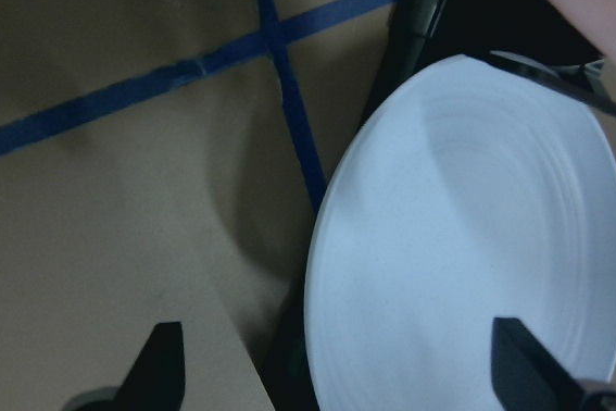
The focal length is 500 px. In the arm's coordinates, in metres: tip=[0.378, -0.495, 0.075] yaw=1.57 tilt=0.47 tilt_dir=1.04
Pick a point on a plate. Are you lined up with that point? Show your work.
Plate: pixel (473, 207)
Spot straight below the gripper: (251, 224)
Gap right in the picture ~ 0.108 m
Gap up in the picture ~ -0.004 m
Picture right, in the arm's axes = (cos(yaw), sin(yaw)) = (cos(1.57), sin(1.57)) = (0.001, 1.000)
Picture up, in the arm's axes = (-sin(yaw), cos(yaw)) = (-1.000, 0.001)
Move = gap right * picture right + gap up * picture up = 0.108 * (0.001, 1.000) + (-0.004) * (-1.000, 0.001) = (0.004, 0.108) m
Goal = tip + move = (0.378, -0.495) + (0.004, 0.108) = (0.382, -0.387) m
Length of the move = sqrt(0.004**2 + 0.108**2) = 0.108 m
Lined up (within 0.02 m)? 0.108 >= 0.02, so no
